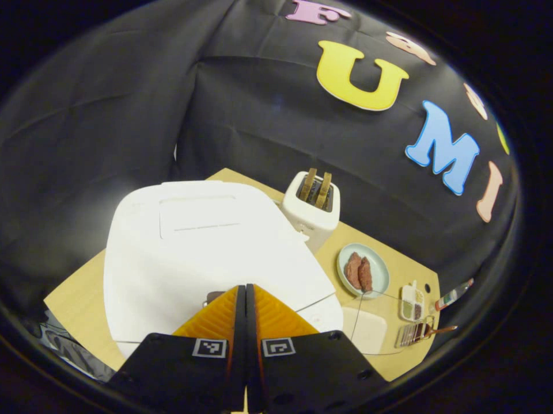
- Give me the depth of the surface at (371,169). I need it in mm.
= 636
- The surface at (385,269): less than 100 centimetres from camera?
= Yes.
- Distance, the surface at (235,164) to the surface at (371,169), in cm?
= 57.8
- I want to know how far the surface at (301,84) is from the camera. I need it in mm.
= 532
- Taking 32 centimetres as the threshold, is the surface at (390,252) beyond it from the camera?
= Yes.
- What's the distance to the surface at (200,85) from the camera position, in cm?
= 59.4
